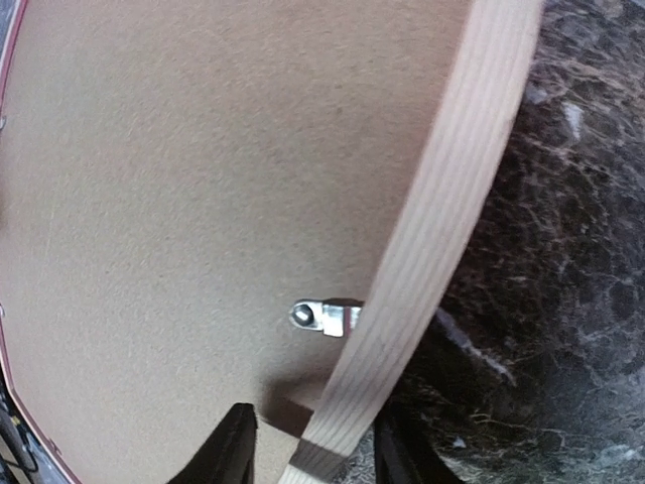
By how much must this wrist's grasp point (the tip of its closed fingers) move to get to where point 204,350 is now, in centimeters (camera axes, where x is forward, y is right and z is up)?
(1.9, -3.9, 1.4)

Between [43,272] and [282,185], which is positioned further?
[43,272]

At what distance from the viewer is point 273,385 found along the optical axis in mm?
104

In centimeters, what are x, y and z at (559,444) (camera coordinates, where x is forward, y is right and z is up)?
(7.3, 7.4, -6.0)

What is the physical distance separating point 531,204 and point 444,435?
71 mm

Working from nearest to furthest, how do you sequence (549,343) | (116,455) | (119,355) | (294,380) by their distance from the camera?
(549,343) < (294,380) < (119,355) < (116,455)

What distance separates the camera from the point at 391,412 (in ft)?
0.267

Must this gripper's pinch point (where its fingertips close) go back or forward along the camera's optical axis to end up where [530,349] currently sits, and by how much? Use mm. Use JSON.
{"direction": "back", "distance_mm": 18}

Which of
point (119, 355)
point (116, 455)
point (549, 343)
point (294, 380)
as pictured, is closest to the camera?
point (549, 343)

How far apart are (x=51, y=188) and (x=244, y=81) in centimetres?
12.9

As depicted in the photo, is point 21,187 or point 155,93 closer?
point 155,93

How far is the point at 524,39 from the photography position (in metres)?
0.061

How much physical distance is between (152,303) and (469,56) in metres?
0.128

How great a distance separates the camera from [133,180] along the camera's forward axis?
116mm

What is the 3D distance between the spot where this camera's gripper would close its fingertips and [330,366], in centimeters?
1.7

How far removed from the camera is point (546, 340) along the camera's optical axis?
7.3 cm

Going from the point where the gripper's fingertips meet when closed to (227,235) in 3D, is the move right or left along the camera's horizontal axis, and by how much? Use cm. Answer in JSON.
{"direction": "left", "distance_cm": 2.7}

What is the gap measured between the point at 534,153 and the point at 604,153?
19mm

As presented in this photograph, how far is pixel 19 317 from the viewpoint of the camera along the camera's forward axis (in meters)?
0.183

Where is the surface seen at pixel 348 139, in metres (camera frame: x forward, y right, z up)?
(0.086, 0.009, 0.026)

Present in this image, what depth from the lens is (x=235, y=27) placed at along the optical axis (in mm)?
92

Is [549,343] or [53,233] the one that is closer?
[549,343]

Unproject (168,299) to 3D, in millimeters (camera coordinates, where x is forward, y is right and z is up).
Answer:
(116, -52, -21)

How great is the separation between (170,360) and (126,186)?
0.069m

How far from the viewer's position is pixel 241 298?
10.4 centimetres

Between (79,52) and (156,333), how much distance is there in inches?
5.53

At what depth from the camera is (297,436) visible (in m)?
0.103
